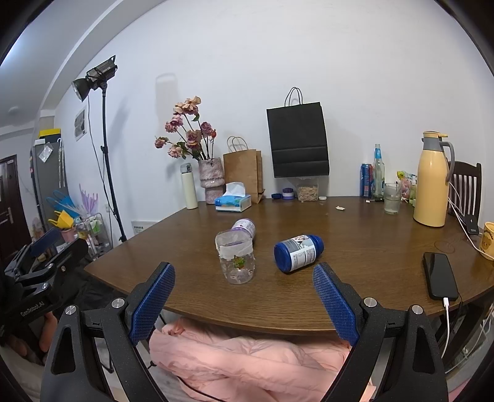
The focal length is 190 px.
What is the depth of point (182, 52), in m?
0.863
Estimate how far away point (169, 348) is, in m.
0.272
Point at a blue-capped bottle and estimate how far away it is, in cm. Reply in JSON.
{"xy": [378, 166], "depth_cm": 72.8}
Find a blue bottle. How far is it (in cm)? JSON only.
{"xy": [294, 253], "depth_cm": 33.8}
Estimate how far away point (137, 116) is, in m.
1.106
